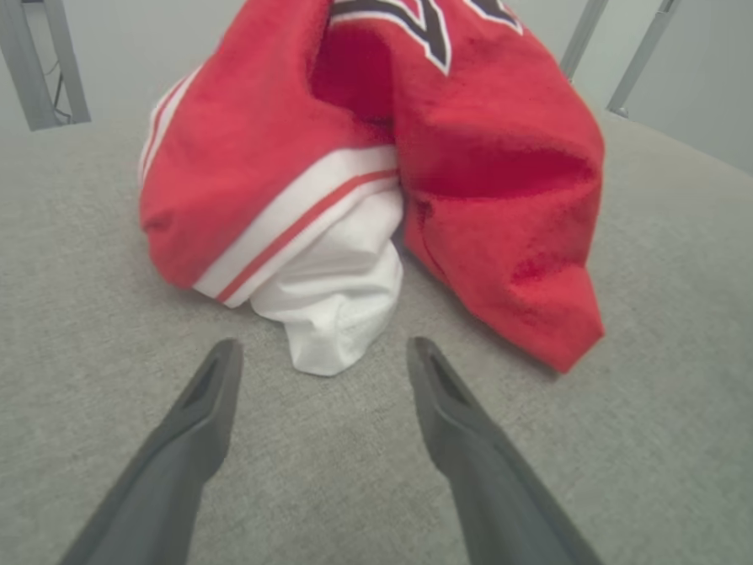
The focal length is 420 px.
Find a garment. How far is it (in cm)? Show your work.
Position in the image: (365, 161)
Edge pixels: (141, 188), (600, 188)
Apparent size = 600 - 141 = 459 px
Actual size ≈ 15.8 cm
Distance from the camera = focal length × actual size / apparent size = 420 × 15.8 / 459 = 14.5 cm
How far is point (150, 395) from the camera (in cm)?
12.8
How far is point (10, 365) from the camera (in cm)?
12.9
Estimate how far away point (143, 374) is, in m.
0.13
